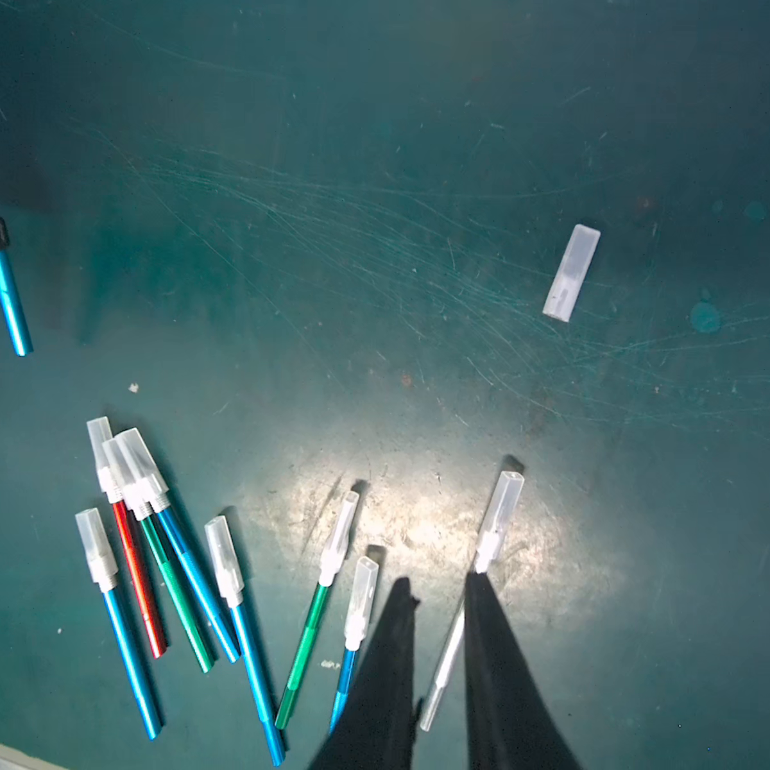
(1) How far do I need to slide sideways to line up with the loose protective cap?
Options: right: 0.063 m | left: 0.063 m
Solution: right: 0.063 m
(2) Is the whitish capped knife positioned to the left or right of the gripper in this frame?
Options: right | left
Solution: right
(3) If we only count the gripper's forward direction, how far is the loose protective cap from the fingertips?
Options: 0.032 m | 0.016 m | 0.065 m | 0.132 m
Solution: 0.132 m
